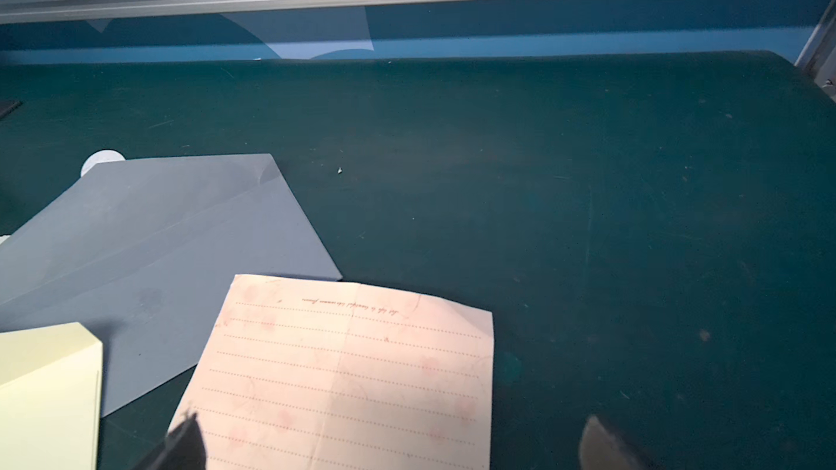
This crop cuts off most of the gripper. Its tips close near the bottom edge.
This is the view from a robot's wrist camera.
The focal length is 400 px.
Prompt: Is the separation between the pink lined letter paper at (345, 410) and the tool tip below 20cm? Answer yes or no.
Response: yes

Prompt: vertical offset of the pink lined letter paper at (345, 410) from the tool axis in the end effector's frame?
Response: 7.0cm down

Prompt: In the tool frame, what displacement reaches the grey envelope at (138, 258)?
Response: 17.0cm left, 5.3cm down, 16.6cm forward

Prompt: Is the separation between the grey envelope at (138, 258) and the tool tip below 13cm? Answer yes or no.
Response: no

